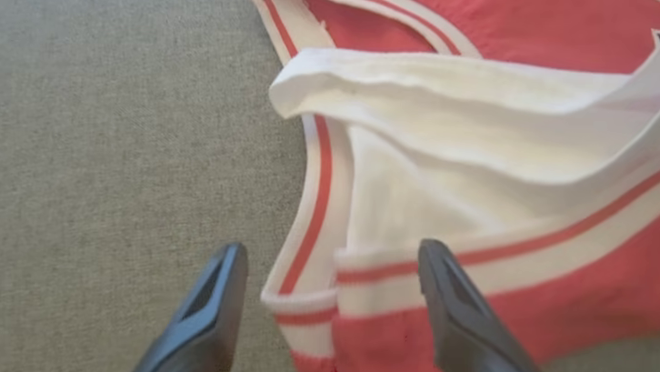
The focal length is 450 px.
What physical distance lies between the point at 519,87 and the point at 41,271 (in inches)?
6.64

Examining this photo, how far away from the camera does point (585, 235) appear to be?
127 mm

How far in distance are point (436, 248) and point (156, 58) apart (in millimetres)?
139

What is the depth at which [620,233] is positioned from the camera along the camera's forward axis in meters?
0.127

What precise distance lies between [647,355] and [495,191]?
7.2cm

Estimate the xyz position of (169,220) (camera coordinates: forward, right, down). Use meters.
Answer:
(0.151, -0.055, 0.012)

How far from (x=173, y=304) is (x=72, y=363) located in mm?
37

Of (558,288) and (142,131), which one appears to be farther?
(142,131)

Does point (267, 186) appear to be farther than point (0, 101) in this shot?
No

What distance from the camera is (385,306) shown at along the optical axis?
0.410 ft

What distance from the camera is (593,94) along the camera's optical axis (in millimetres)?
130

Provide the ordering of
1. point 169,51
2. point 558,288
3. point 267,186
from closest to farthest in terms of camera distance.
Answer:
point 558,288, point 267,186, point 169,51

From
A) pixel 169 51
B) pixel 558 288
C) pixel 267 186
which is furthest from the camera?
pixel 169 51

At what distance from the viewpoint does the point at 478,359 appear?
0.244 feet

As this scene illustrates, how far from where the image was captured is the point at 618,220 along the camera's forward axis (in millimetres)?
127

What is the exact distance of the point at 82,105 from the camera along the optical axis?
0.172 metres

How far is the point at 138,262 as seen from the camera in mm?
147

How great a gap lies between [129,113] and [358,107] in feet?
0.298

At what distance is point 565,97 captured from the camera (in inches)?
5.20

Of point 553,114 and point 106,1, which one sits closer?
point 553,114

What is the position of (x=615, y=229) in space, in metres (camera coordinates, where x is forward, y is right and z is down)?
(0.127, 0.083, 0.013)

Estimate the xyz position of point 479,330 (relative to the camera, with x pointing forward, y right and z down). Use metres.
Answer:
(0.077, 0.026, 0.025)

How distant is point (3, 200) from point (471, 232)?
16.5cm
